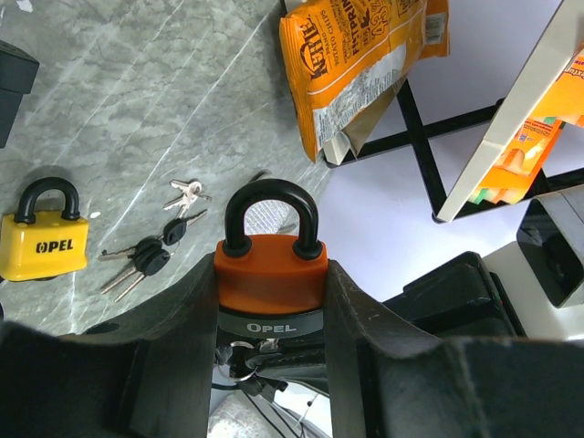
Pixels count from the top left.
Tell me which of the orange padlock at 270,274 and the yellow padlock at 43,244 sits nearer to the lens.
The orange padlock
